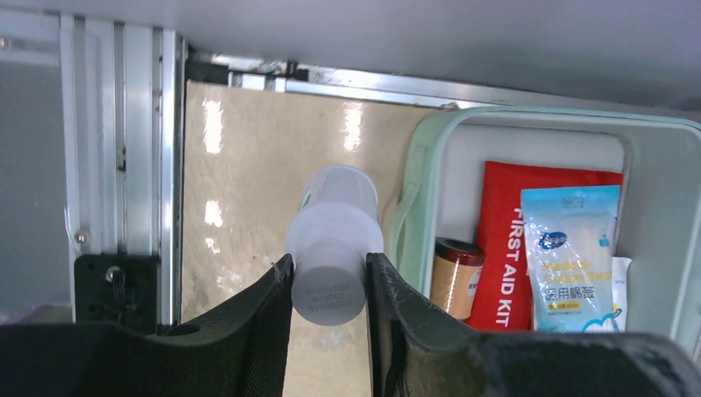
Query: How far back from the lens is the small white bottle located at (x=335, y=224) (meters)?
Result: 0.155 m.
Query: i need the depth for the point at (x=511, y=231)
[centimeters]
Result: 32.2 cm.
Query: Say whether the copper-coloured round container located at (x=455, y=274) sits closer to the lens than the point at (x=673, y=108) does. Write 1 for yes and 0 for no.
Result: 1
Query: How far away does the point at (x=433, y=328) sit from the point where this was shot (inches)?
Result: 3.1 in.
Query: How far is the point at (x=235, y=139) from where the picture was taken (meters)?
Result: 0.318 m.
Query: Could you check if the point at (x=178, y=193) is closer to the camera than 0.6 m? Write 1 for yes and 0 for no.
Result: 1
